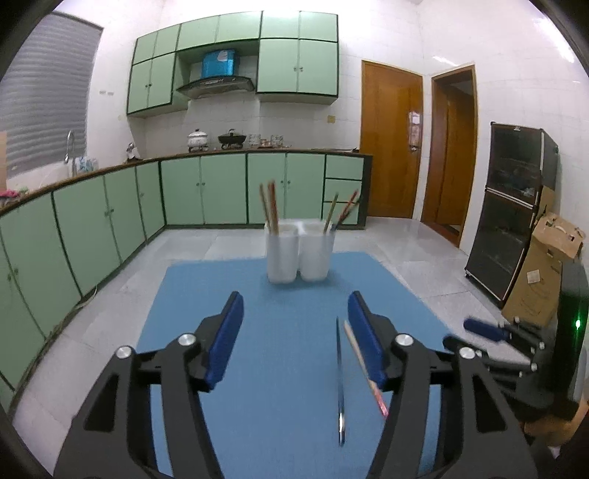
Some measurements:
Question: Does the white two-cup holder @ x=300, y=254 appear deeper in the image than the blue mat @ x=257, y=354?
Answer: yes

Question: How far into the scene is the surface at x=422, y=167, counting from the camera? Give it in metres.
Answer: 2.519 metres

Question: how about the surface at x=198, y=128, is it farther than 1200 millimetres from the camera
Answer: yes

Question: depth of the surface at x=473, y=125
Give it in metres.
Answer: 2.123 metres

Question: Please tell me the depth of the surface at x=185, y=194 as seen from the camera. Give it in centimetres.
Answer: 204.9 centimetres

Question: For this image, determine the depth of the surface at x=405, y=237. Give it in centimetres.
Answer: 215.3 centimetres

